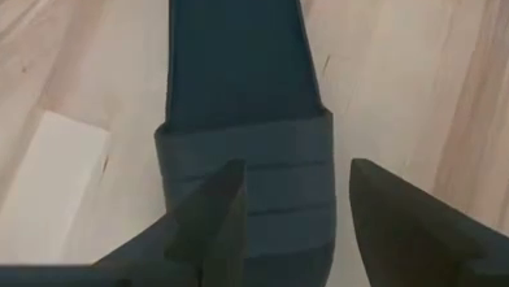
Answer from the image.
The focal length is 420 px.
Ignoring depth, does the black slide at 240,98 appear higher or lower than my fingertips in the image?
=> In the image, the black slide at 240,98 appears higher than the fingertips.
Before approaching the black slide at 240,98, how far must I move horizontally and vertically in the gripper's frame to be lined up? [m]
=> It's 0.023 m left and 0.025 m down.
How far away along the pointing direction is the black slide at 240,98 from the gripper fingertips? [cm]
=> 12.0 cm in the pointing direction.
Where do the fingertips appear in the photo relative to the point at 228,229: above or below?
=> In the photo, the fingertips are above the point at 228,229.
